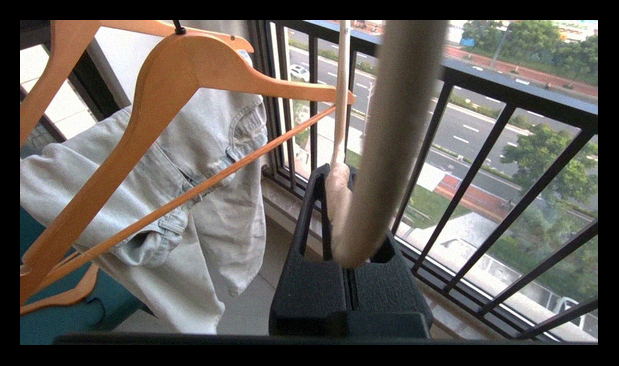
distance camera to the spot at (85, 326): 77 cm
